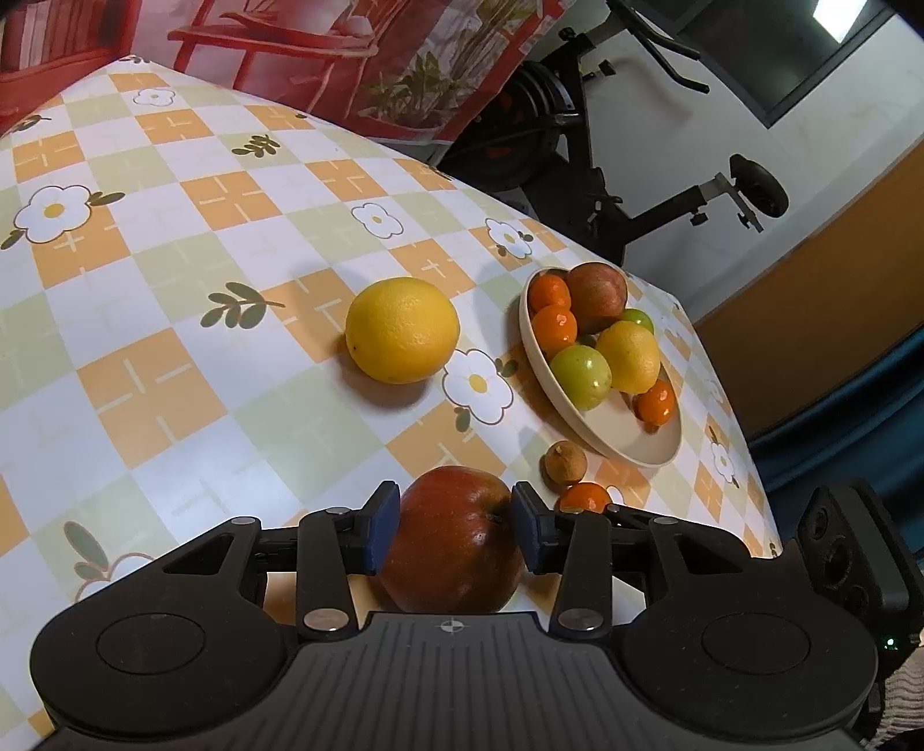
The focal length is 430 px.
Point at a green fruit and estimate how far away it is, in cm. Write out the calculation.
Location: (578, 368)
Opposite edges: (567, 347), (601, 401)
Size in pixels = √((601 − 567)² + (401 − 347)²) = 64 px
Physical size ≈ 4.4 cm
Depth = focal length × physical size ÷ size in pixels = 430 × 4.4 ÷ 64 = 29.6 cm
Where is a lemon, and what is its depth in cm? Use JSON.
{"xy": [402, 324], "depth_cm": 19.8}
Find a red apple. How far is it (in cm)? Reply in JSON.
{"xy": [454, 559], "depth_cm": 13.6}
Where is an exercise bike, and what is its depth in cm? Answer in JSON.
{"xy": [508, 147], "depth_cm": 120.6}
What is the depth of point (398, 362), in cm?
20.4
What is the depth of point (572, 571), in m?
0.076
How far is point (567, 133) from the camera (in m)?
1.108
